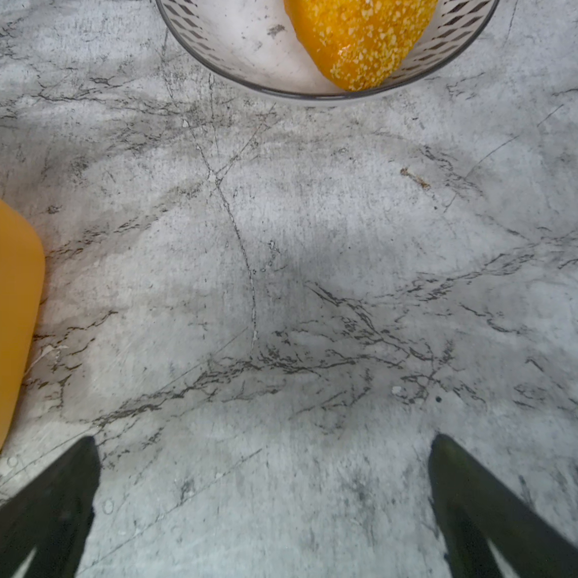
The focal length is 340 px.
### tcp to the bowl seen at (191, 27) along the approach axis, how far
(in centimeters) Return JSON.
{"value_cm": 18.9}

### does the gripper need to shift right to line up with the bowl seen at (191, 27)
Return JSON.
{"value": false}

